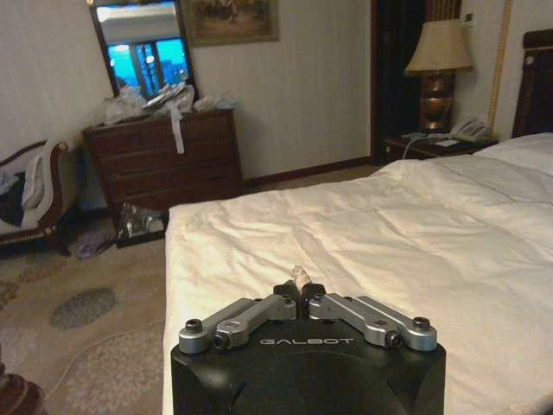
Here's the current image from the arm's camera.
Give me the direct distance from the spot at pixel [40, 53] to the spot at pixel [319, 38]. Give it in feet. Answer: 8.1 feet
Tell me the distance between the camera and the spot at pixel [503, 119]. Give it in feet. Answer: 7.3 feet
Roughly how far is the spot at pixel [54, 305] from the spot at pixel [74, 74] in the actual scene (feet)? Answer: 6.4 feet
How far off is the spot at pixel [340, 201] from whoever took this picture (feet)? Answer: 4.9 feet
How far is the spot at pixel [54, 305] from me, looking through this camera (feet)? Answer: 6.7 feet
